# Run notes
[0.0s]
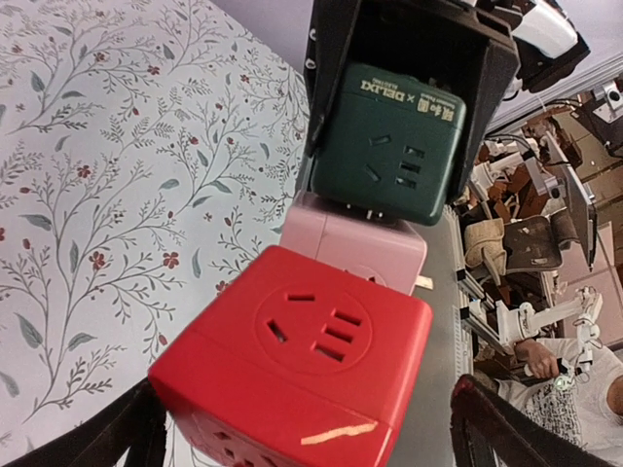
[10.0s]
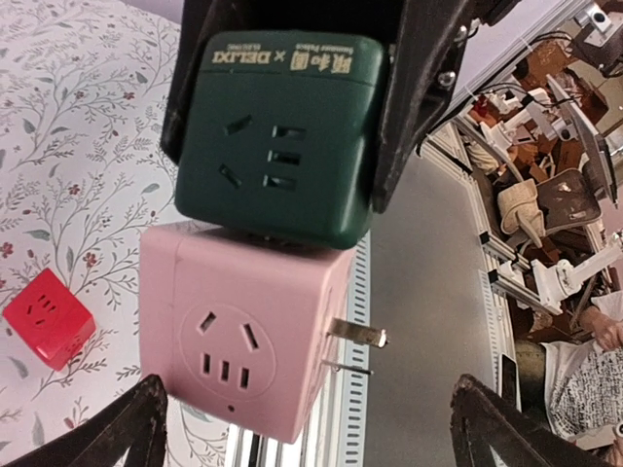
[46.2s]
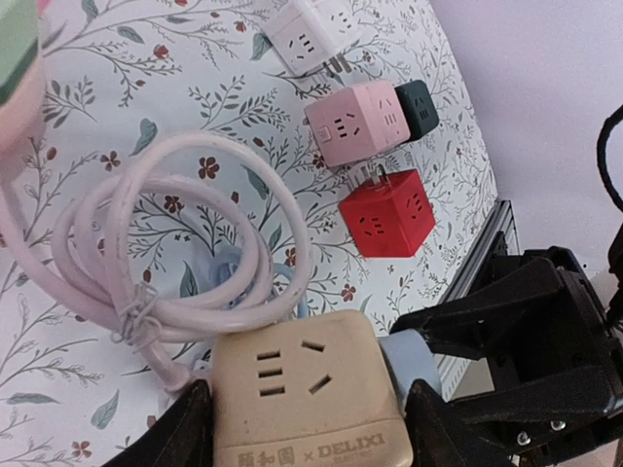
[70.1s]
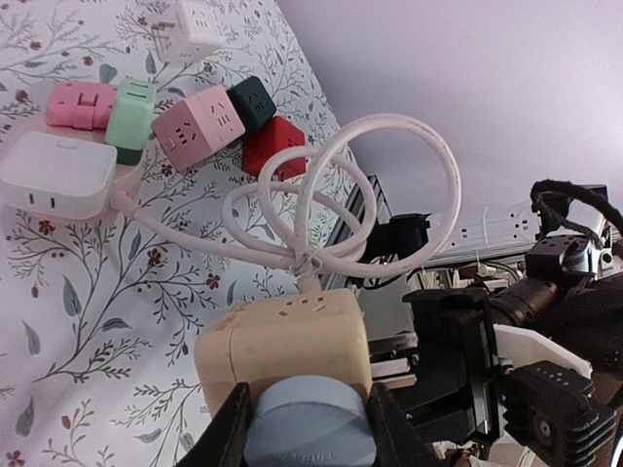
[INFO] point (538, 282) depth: 22 centimetres.
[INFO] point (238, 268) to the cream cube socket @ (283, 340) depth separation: 27 centimetres.
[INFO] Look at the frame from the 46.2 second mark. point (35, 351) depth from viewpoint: 14 centimetres.
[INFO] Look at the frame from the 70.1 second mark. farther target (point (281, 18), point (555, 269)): Point (281, 18).
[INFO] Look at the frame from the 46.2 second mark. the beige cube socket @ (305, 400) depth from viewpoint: 8 centimetres.
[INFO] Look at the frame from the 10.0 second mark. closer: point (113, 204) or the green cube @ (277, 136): The green cube @ (277, 136).
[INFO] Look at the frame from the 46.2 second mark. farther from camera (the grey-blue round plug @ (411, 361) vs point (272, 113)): Point (272, 113).
